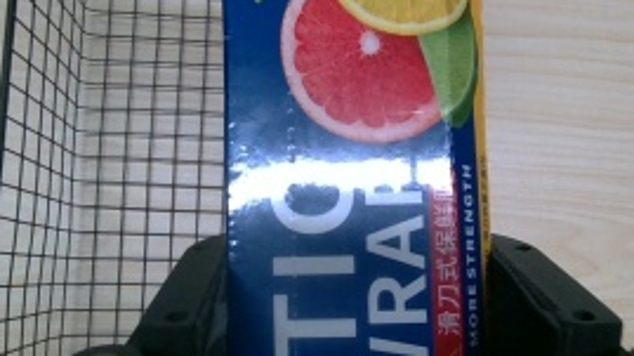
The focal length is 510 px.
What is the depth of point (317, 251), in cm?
8.7
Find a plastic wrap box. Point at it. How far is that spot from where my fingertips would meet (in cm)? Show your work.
Where the fingertips would meet: pixel (352, 274), depth: about 11.4 cm
Plastic wrap box: pixel (345, 251), depth: about 8.7 cm
Ahead = object depth - fingertip depth = 8.7 - 11.4 = -2.7 cm
Right of the fingertips: about -0.3 cm
Down from the fingertips: about -0.6 cm
Straight-line distance = sqrt(ahead^2 + right^2 + down^2) = sqrt((-2.7)^2 + (-0.3)^2 + (-0.6)^2) = 2.8 cm
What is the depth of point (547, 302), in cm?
7.5
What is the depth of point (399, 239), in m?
0.087
